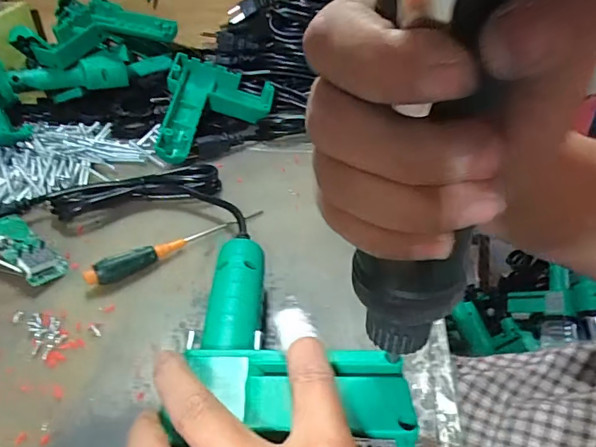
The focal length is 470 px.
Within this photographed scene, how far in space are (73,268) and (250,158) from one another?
212 millimetres

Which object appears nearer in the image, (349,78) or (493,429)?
(349,78)

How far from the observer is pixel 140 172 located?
0.486m

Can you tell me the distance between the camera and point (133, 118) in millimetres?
563

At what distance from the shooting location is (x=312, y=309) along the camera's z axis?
1.032ft

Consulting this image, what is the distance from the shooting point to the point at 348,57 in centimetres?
12.1

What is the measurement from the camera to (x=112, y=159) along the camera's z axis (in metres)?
0.487

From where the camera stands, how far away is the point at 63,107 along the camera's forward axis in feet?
1.853

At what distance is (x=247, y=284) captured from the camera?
0.283 meters

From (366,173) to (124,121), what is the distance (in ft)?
1.637

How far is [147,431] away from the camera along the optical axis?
0.608ft

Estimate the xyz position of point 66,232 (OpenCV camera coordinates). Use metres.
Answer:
(-0.202, 0.008, 0.397)

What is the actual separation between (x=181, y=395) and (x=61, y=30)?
1.867 feet

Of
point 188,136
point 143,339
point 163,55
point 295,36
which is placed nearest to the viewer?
point 143,339

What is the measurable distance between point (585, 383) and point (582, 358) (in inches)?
0.85

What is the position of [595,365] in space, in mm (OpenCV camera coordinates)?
(244, 117, 403)

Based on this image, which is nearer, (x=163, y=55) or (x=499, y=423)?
(x=499, y=423)

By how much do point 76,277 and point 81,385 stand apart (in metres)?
0.106

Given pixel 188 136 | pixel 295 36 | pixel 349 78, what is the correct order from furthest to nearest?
1. pixel 295 36
2. pixel 188 136
3. pixel 349 78

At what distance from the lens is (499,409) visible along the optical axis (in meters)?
0.407

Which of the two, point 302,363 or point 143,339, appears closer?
point 302,363

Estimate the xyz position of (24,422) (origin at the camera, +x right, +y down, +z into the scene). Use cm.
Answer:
(-15.1, 11.0, 25.0)

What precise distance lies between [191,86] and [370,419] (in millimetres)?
457
